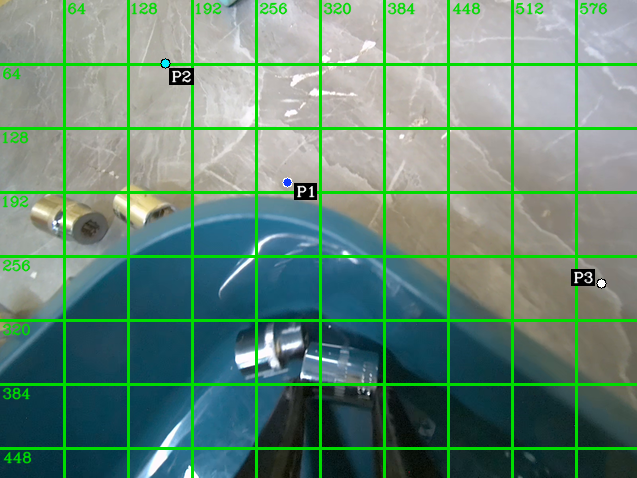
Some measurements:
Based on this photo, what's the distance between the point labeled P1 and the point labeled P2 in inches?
about 5.7 in

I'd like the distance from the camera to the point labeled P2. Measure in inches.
about 8.0 in

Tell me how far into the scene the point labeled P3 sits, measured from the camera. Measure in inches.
about 4.0 in

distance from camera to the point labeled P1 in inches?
about 5.7 in

